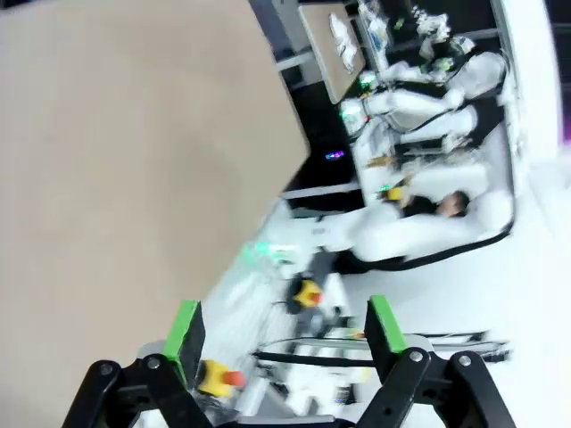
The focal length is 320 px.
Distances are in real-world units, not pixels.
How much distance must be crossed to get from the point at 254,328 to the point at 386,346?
2.895ft

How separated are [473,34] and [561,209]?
2.323 meters

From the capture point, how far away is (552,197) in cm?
270.1

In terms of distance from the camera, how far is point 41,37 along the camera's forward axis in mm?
312

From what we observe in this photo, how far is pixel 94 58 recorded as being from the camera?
0.397 metres

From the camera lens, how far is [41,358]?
0.975ft

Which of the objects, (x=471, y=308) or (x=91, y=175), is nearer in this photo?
(x=91, y=175)

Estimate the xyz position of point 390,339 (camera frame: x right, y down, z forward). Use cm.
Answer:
(3.8, 4.3, 10.6)

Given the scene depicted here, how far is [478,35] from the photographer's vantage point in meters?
3.018

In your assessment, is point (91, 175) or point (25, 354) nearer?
point (25, 354)

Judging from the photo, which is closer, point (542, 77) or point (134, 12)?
point (134, 12)

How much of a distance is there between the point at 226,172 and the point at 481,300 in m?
2.537

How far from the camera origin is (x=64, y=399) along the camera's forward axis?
0.310m

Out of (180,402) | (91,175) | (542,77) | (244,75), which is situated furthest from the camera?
(542,77)

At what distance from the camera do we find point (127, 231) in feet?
1.465

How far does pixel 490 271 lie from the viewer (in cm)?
246.5

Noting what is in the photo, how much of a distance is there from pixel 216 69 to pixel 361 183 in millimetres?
1544

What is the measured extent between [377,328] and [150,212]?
0.451m

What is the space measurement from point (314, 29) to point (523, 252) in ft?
8.496

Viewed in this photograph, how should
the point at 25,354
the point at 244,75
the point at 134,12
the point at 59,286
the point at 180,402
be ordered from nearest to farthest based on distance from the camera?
the point at 180,402 → the point at 25,354 → the point at 59,286 → the point at 134,12 → the point at 244,75

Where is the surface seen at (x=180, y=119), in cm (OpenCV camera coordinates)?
(-19.1, -18.4, 55.9)

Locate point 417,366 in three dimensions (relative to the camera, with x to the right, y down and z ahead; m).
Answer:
(0.042, 0.046, 0.088)

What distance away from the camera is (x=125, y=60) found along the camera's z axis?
44.9 centimetres
